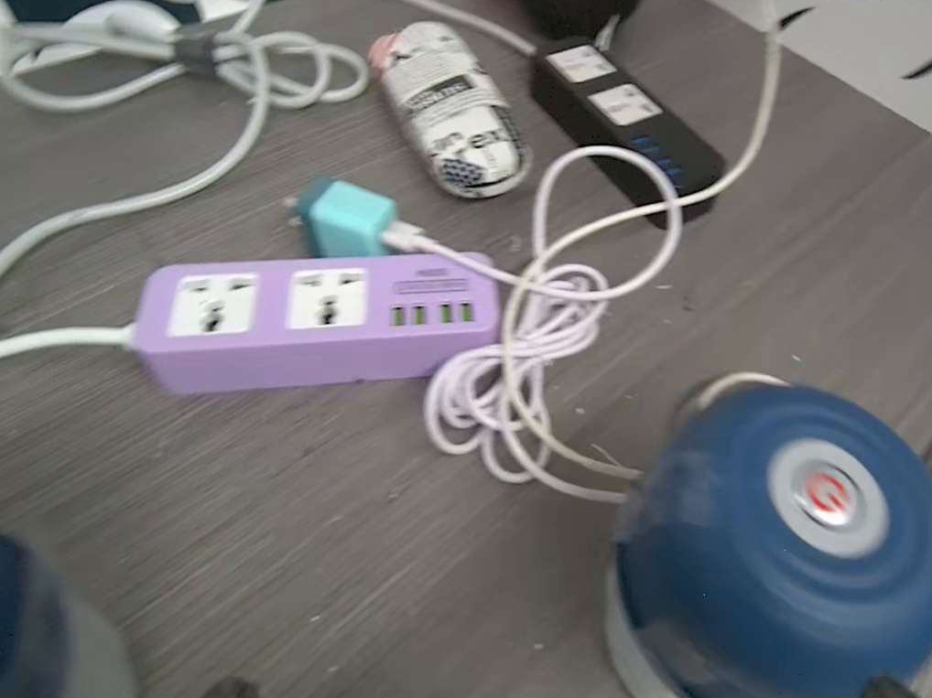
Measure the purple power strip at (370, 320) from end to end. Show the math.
Actual size ≈ 15.6 cm
Edges: (135, 331), (498, 315)
Size in the image = √((498 - 135)² + (331 - 315)²) = 363 px
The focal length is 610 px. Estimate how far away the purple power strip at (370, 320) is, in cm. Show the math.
Depth = focal length · actual size / size in the image = 610 · 15.6 / 363 = 26.2 cm
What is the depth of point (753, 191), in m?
0.406
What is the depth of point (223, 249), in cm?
33.3
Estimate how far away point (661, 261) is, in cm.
35.2
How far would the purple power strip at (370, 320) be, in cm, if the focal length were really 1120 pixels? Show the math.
Depth = focal length · actual size / size in the image = 1120 · 15.6 / 363 = 48.1 cm
